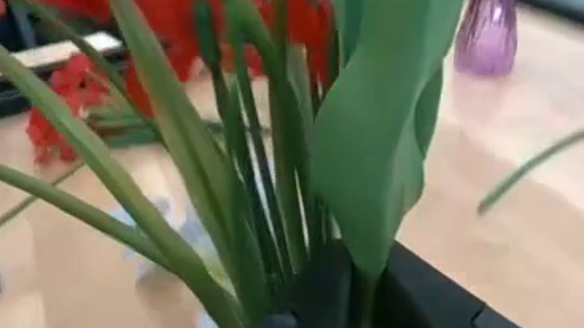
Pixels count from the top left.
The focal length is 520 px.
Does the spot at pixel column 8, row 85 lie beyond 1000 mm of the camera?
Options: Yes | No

No

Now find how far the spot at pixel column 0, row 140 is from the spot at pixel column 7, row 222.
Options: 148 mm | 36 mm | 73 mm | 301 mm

148 mm

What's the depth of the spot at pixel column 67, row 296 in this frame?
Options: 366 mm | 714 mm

366 mm

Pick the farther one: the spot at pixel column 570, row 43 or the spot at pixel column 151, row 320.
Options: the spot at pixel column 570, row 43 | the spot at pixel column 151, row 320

the spot at pixel column 570, row 43

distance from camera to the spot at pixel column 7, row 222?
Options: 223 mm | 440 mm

440 mm

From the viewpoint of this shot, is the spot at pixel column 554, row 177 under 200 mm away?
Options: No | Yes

No

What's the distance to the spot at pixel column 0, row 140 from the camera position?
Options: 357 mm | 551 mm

551 mm

